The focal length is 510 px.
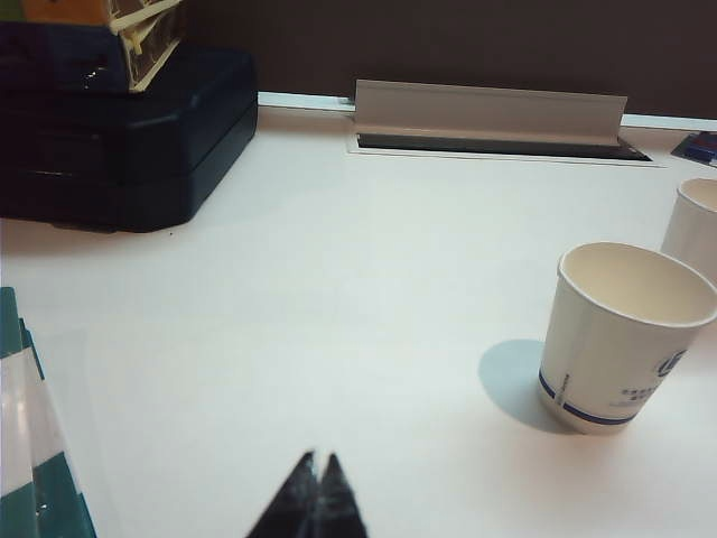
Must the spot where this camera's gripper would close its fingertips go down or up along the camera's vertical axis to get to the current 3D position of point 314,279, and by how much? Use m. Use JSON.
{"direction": "up", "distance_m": 0.031}

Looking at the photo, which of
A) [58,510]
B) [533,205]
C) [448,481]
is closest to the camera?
[58,510]

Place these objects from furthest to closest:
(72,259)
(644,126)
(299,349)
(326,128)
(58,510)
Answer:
(644,126)
(326,128)
(72,259)
(299,349)
(58,510)

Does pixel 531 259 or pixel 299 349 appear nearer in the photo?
pixel 299 349

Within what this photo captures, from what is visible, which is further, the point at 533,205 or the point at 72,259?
the point at 533,205

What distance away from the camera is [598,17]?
66.3 centimetres

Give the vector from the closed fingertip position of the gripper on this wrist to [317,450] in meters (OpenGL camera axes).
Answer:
(-0.016, -0.052, -0.160)

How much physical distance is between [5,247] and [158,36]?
0.235 meters

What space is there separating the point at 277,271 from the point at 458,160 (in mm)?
308

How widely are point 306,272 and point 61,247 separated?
0.184 metres

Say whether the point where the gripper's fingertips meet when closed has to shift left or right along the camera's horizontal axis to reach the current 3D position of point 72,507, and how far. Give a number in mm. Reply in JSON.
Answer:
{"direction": "left", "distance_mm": 111}

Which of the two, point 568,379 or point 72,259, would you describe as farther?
point 72,259

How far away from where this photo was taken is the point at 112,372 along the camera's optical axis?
0.937 ft

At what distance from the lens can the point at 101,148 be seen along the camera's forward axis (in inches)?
14.36

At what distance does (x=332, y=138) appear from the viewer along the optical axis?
623 millimetres

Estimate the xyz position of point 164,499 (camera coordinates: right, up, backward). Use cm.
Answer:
(-9.1, -10.2, -22.7)

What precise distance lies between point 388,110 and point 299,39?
14.1 centimetres

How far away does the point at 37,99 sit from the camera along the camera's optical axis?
0.376 meters

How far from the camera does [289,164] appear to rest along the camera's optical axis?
0.549 metres

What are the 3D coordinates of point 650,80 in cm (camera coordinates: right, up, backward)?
(39.8, 26.8, -72.1)

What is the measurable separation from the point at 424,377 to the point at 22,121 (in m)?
0.328

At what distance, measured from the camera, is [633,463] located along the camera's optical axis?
0.264m

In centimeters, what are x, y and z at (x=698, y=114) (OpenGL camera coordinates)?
(49.1, 23.1, -75.9)

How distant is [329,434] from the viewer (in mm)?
263

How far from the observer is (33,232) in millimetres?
395

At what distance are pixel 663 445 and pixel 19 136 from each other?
45.9 centimetres

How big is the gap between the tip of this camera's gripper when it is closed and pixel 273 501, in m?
0.140
